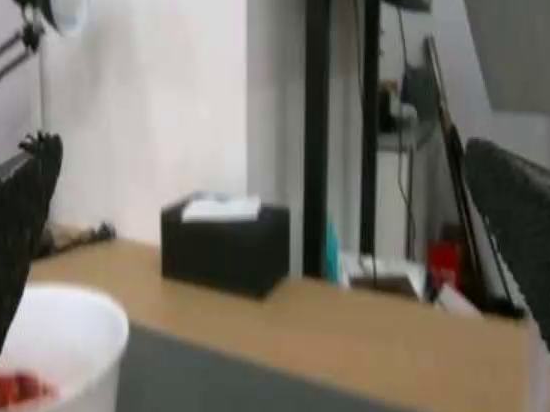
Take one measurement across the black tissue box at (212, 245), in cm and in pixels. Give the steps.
Physical size ≈ 22.4 cm
Endpoints: (161, 241), (289, 253)
Size in the image = √((289 − 161)² + (253 − 241)²) = 129 px
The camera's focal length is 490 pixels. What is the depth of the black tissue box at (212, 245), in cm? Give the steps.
Distance = focal length × physical size / size in the image = 490 × 22.4 / 129 = 85.1 cm
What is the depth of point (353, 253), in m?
1.481
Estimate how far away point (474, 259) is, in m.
2.667
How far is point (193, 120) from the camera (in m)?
0.971
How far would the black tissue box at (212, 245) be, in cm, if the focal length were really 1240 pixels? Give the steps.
Distance = focal length × physical size / size in the image = 1240 × 22.4 / 129 = 215.3 cm
